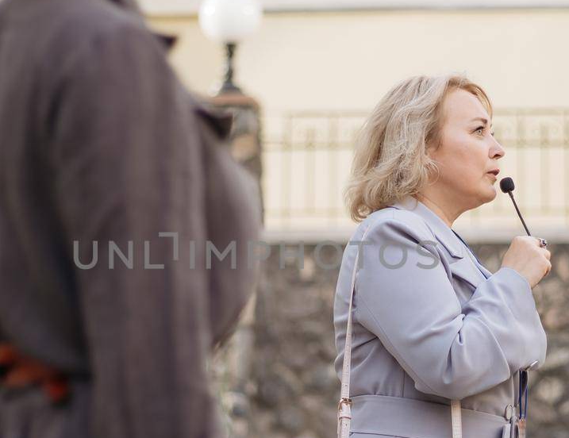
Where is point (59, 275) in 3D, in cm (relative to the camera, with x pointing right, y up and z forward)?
(-23, -6, 149)

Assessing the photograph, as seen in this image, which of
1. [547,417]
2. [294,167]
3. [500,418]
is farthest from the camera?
[294,167]

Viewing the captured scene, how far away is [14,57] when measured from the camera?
4.98 ft

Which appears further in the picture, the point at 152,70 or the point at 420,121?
the point at 420,121

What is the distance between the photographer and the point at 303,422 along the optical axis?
10.7 m

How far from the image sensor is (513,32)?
13456 mm

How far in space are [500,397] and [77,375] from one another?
1.86m

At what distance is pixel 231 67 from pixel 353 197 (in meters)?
7.68

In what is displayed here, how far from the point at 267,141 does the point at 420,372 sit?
1006cm

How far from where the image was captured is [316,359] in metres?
10.8

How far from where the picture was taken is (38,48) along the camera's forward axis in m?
1.50

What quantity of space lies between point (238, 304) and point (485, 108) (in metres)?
1.98

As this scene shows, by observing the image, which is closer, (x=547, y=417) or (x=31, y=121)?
(x=31, y=121)

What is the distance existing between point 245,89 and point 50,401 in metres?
12.2

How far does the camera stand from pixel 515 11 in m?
13.5

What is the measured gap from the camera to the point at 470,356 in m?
3.01

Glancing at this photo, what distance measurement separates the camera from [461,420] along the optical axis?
123 inches

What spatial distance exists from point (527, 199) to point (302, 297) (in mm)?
2794

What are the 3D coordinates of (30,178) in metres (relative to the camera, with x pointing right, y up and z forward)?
(-0.26, 0.04, 1.49)

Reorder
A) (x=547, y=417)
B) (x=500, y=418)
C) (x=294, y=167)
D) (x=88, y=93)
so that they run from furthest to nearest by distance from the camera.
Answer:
(x=294, y=167) → (x=547, y=417) → (x=500, y=418) → (x=88, y=93)

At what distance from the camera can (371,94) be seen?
13627mm

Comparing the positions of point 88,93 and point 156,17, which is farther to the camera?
point 156,17

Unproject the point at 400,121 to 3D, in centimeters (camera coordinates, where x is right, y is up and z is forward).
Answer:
(27, 23, 343)
